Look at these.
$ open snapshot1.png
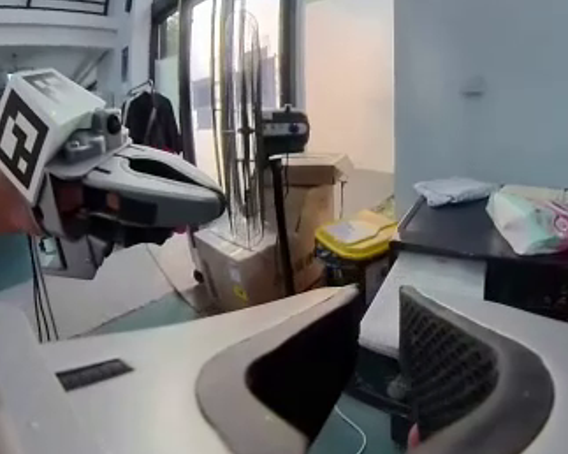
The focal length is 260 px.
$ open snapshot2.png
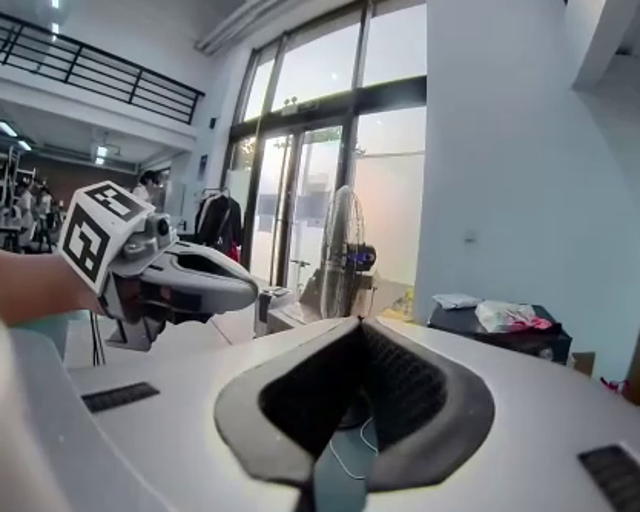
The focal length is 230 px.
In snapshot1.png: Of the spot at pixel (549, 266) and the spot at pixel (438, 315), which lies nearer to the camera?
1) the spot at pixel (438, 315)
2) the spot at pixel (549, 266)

1

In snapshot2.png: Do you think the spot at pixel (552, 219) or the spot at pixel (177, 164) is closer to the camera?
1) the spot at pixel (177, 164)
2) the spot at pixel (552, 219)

2

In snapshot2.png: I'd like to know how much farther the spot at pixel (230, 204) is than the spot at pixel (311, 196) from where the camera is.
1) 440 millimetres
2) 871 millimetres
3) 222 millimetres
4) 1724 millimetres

1

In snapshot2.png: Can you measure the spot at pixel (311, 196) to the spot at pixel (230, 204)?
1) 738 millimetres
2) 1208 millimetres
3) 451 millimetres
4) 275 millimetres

2

